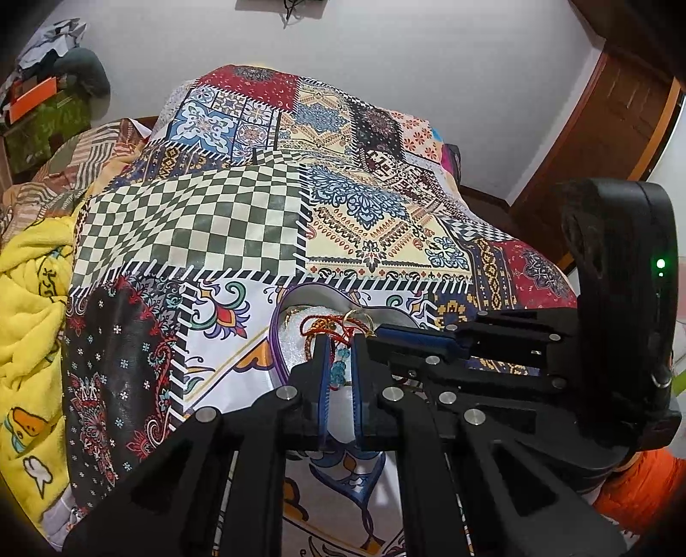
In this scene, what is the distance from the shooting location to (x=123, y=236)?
182 millimetres

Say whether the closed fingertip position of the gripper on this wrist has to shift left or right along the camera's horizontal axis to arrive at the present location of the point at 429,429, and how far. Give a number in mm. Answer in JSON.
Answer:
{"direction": "right", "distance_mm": 24}

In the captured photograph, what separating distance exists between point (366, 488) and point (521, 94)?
205.7 cm

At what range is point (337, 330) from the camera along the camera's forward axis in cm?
15.6

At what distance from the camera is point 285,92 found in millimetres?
511

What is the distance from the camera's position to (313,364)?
9.5 centimetres

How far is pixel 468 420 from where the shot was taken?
0.208 feet

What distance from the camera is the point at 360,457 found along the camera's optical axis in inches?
5.18

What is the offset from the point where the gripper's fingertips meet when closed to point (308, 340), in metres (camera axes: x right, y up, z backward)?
(-0.021, -0.003, -0.018)

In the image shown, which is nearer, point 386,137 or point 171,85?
point 386,137

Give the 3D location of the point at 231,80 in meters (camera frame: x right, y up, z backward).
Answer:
(-0.250, 0.434, -0.425)

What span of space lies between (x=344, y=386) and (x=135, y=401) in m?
0.138

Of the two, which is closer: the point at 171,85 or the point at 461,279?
the point at 461,279

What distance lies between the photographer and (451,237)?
0.944ft

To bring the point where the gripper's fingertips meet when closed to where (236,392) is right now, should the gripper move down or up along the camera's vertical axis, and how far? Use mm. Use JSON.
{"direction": "down", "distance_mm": 34}

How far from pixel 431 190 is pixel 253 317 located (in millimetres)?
528

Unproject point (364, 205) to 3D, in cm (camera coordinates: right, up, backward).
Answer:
(2.0, 7.0, -25.2)

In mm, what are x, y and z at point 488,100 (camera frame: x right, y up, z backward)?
(911, 1114, -1207)

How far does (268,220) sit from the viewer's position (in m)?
0.211

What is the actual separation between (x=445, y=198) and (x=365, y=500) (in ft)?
1.954

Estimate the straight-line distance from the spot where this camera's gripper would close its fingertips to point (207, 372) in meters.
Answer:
0.085

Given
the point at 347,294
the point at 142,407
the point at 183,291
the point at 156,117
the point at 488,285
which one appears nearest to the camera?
the point at 142,407

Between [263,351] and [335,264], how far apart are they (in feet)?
0.301

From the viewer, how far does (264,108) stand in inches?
18.36

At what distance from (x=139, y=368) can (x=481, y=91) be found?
1.852m

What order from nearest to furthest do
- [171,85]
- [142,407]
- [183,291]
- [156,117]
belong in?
[142,407], [183,291], [156,117], [171,85]

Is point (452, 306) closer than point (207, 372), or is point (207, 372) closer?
point (207, 372)
